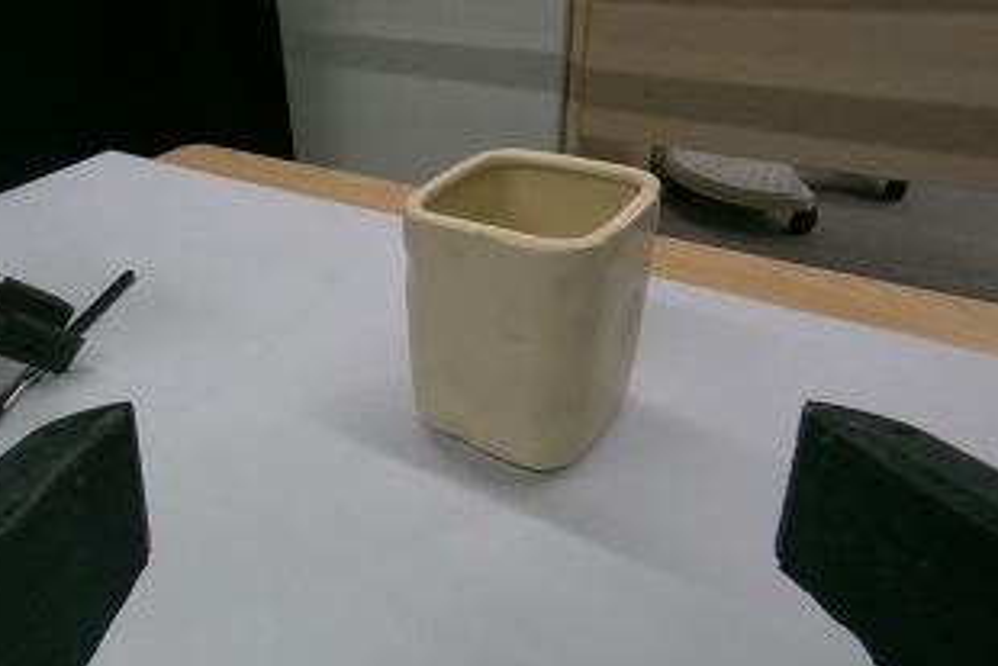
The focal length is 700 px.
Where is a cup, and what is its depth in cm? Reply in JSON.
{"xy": [529, 323], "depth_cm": 24.3}
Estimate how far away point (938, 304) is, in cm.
41.0
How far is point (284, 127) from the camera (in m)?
1.683
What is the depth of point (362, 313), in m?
0.408
